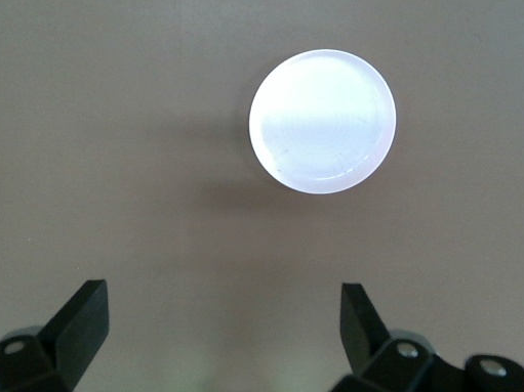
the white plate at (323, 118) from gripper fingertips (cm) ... 37
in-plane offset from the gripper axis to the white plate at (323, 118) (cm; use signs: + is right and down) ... [10, -6]
